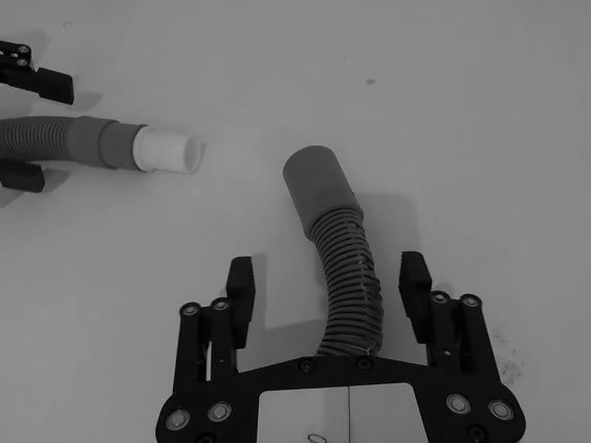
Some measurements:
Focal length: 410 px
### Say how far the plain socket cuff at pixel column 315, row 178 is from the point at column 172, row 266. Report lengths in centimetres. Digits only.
7.6

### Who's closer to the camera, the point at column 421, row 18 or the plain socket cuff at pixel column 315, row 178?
plain socket cuff at pixel column 315, row 178

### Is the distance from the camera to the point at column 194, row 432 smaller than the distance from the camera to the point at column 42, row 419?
yes

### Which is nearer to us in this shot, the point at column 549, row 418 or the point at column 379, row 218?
point at column 549, row 418

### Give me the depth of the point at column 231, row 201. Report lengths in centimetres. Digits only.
20.0

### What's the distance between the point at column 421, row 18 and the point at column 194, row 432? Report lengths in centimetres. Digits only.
24.6

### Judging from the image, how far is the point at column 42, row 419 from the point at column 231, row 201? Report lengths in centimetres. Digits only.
11.7

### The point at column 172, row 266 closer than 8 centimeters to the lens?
no

